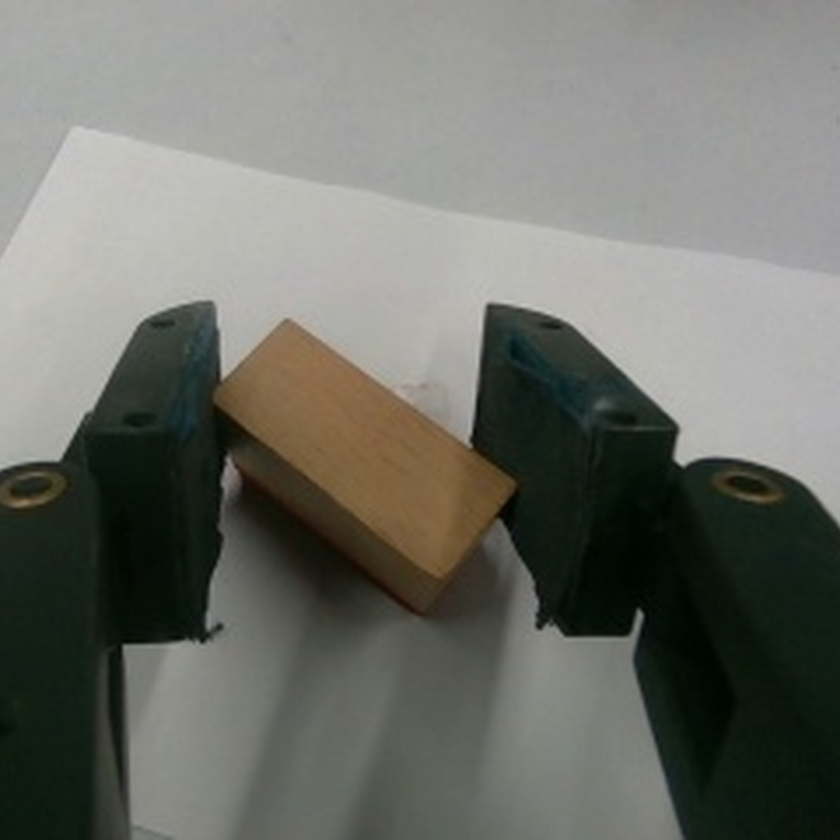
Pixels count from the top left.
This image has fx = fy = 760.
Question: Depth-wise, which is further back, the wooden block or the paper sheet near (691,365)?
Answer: The paper sheet.

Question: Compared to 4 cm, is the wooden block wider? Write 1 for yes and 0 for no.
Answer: 0

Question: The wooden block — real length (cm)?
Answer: 3.3 cm.

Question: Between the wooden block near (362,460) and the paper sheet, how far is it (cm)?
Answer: 6.3 cm.

